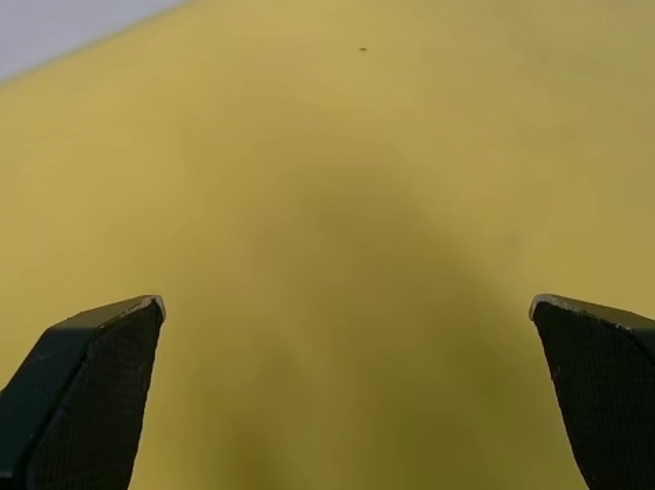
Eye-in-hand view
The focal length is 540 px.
| more distant of the spot at pixel [136, 419] / the spot at pixel [514, 275] | The spot at pixel [514, 275] |
| the spot at pixel [462, 276] observed depth | 17.1 centimetres |
| the spot at pixel [452, 247] distance from viewpoint | 18.0 centimetres |
| camera depth of the spot at pixel [85, 378] | 6.6 centimetres |
| the spot at pixel [514, 275] ↔ the spot at pixel [267, 358] distance | 8.1 centimetres |
| Euclidean the spot at pixel [85, 378]–the spot at pixel [462, 276] | 12.8 centimetres |
| direct distance the spot at pixel [452, 247]–the spot at pixel [136, 419] | 12.2 centimetres |
